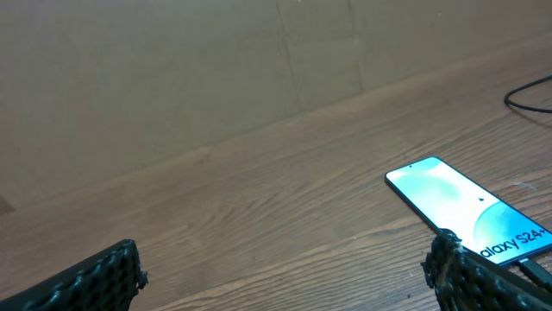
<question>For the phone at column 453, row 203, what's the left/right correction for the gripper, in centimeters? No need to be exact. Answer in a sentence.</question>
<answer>Centering the tool tip on the phone at column 453, row 203 calls for a sideways translation of 19 cm right.</answer>
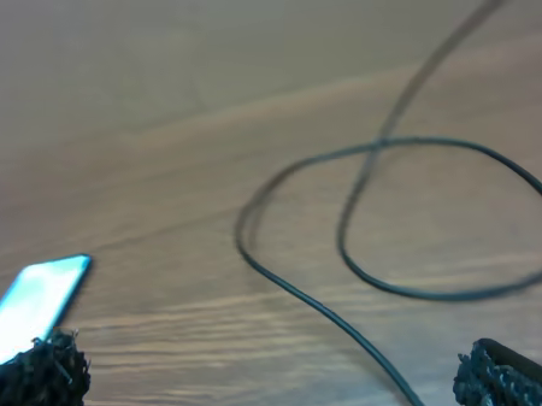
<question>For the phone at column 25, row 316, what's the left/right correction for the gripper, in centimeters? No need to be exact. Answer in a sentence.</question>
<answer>Centering the tool tip on the phone at column 25, row 316 calls for a sideways translation of 22 cm left.</answer>
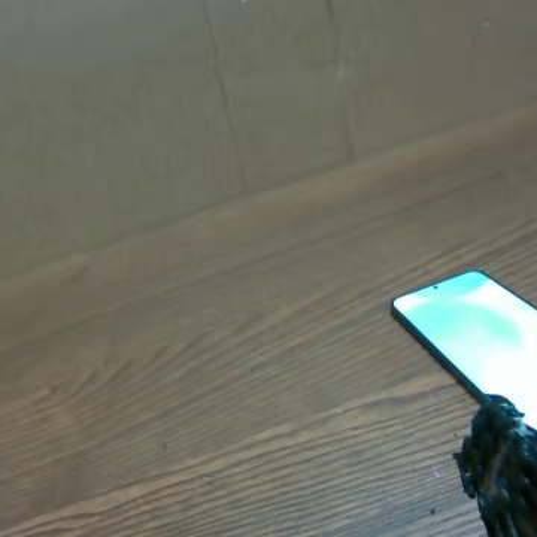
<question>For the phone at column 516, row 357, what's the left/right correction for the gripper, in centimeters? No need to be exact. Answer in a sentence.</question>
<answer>Centering the tool tip on the phone at column 516, row 357 calls for a sideways translation of 19 cm right.</answer>
